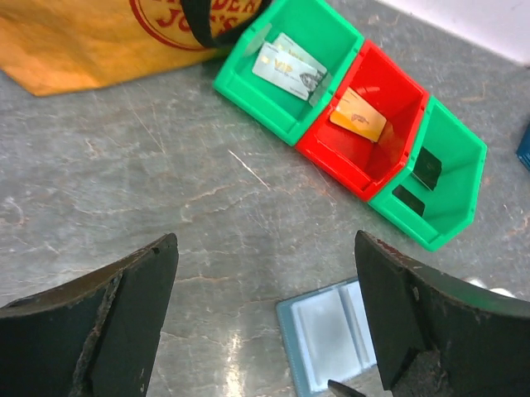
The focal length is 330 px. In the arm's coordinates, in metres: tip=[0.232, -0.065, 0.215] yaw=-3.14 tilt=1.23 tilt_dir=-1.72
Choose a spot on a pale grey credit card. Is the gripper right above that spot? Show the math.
Pale grey credit card: at (277, 66)
Going straight down, the gripper lands at: (189, 281)
Error right in the image ≈ 0.094 m
Error up in the image ≈ 0.291 m
Image right, in the arm's axes = (cos(yaw), sin(yaw)) = (cos(-3.14), sin(-3.14)) = (-1.000, -0.002)
Image up, in the arm's axes = (-sin(yaw), cos(yaw)) = (0.002, -1.000)
Move = error right · image right + error up · image up = 0.094 · (-1.000, -0.002) + 0.291 · (0.002, -1.000) = (-0.093, -0.291) m
Target = tip + move = (0.232, -0.065) + (-0.093, -0.291) = (0.139, -0.356) m
Length of the move = √((-0.093)² + (-0.291)²) = 0.305 m
Lined up (within 0.02 m)? 0.305 ≥ 0.02, so no
